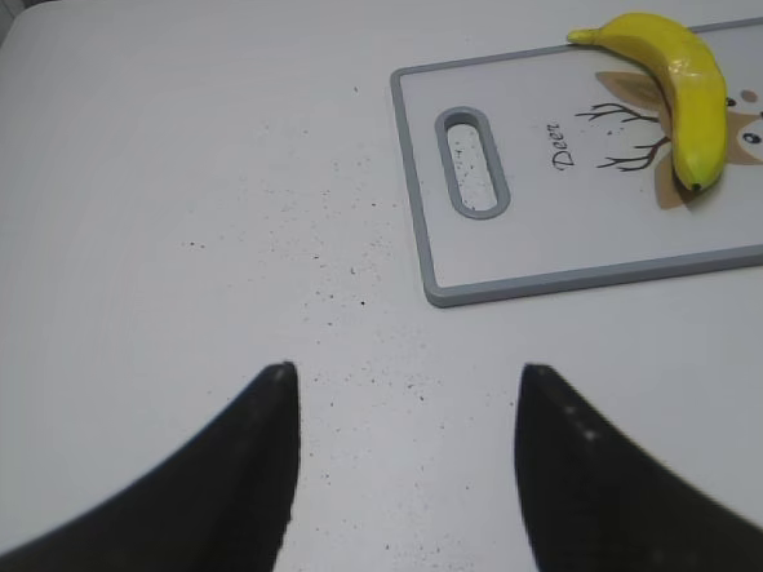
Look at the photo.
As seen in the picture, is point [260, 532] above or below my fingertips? Below.
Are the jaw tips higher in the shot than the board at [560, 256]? No.
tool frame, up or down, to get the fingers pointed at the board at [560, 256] Down.
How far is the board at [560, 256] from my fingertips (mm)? Roughly 285 millimetres.
